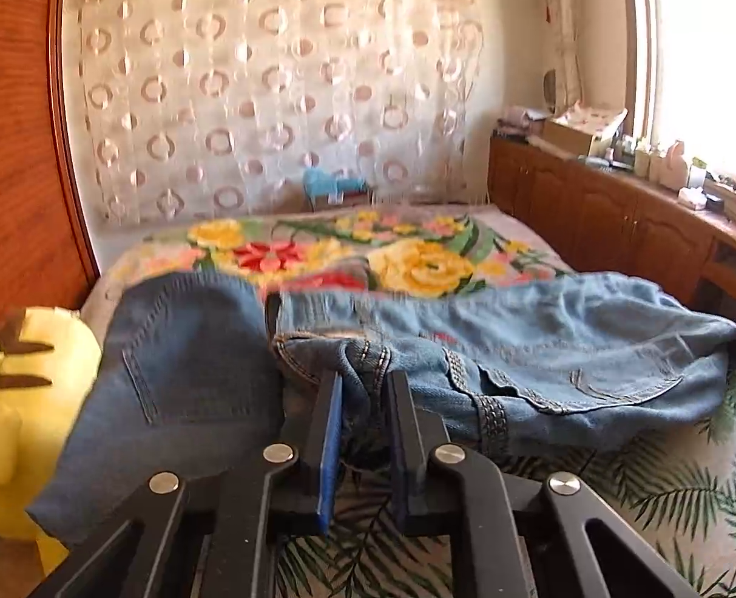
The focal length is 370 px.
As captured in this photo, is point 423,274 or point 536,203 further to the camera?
point 536,203

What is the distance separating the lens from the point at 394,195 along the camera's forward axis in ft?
6.715

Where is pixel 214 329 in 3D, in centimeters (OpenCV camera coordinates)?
(-12.2, 2.4, 28.1)

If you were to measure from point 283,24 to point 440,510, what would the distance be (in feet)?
6.511

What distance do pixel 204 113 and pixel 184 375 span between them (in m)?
1.758

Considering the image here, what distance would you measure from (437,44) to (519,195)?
95.4 centimetres

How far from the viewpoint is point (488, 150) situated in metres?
2.054

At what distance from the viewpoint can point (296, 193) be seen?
1.914 meters

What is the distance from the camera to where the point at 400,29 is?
1.583 metres

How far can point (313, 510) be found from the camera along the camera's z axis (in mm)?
65

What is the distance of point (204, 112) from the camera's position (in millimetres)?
1557

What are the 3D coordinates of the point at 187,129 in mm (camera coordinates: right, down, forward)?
(-889, -833, 1570)

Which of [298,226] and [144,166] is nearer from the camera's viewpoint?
[298,226]

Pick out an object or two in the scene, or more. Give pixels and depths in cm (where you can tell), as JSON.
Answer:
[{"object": "floral blanket", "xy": [404, 253], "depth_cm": 108.1}, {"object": "leaf-print sheet", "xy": [707, 490]}, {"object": "wooden cabinet", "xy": [617, 210], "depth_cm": 130.1}, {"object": "yellow plush toy", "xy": [4, 417]}]

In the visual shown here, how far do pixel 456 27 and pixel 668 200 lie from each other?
141.5cm

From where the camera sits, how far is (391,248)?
1.107m

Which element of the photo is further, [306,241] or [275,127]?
[275,127]

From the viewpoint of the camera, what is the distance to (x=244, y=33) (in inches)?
55.40
